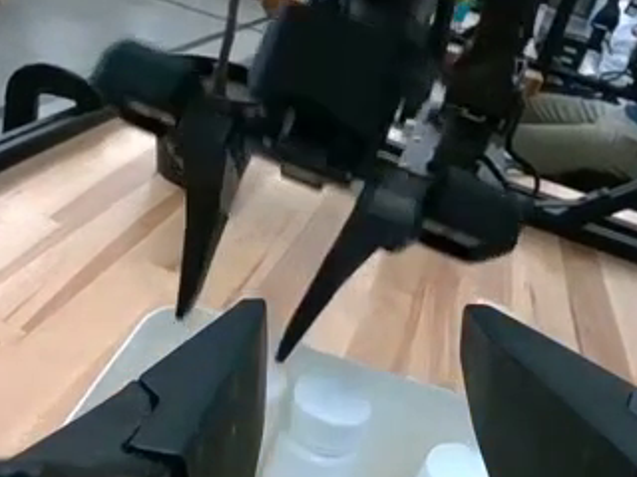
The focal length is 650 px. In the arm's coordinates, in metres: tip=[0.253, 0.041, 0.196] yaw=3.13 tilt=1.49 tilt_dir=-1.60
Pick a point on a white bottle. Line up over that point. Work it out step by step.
White bottle: at (313, 460)
Spot straight below the gripper: below the picture
Offset right in the picture ≈ 0.028 m
Offset up in the picture ≈ 0.127 m
Picture right, in the arm's axes = (cos(yaw), sin(yaw)) = (cos(3.13), sin(3.13)) = (-1.000, 0.012)
Picture up, in the arm's axes = (-sin(yaw), cos(yaw)) = (-0.012, -1.000)
Move = offset right × picture right + offset up × picture up = 0.028 × (-1.000, 0.012) + 0.127 × (-0.012, -1.000) = (-0.030, -0.127) m
New position = tip + move = (0.253, 0.041) + (-0.030, -0.127) = (0.223, -0.086) m
Distance to move = √((-0.030)² + (-0.127)²) = 0.130 m
Lined up to begin with (within 0.02 m)? 0.130 ≥ 0.02, so no
